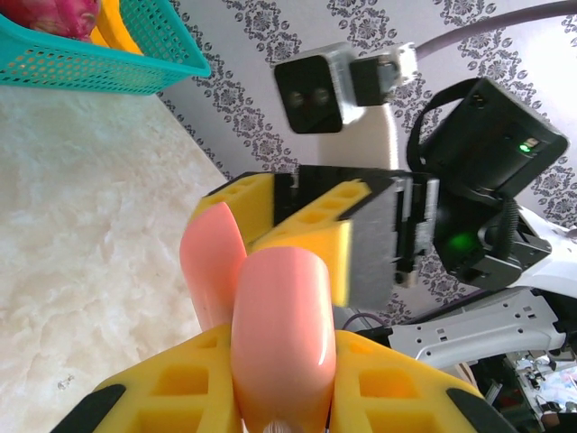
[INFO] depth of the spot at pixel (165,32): 56 cm
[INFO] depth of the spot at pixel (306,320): 6 cm
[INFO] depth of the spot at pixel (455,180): 23 cm
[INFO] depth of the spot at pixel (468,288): 77 cm
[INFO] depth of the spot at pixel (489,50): 56 cm
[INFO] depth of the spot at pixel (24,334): 27 cm
